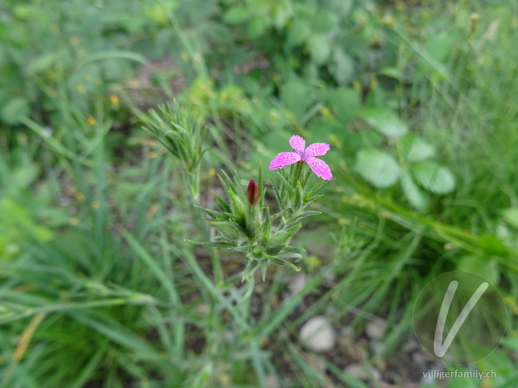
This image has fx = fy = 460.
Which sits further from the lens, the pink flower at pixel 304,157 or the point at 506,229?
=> It would be the point at 506,229.
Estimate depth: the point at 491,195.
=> The point at 491,195 sits about 0.227 m away.
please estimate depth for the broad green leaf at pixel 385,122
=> That's 0.215 m.
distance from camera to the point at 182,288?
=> Roughly 0.243 m from the viewpoint.
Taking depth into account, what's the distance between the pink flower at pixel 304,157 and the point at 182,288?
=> It's about 0.145 m.
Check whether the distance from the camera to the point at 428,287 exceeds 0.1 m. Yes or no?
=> yes
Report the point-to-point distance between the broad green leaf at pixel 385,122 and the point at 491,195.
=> Just about 0.066 m.
